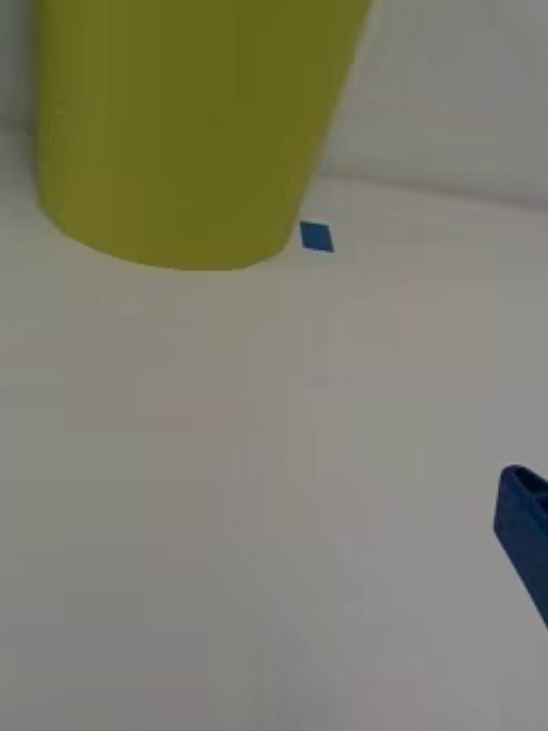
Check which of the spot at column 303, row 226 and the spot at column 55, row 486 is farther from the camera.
spot at column 303, row 226
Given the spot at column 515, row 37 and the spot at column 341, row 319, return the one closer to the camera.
spot at column 341, row 319
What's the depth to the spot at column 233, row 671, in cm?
28.0
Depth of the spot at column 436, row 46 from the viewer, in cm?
59.5
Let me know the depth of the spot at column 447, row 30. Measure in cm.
58.9
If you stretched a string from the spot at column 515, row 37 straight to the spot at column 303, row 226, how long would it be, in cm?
20.3
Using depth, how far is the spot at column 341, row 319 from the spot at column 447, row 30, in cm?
24.8
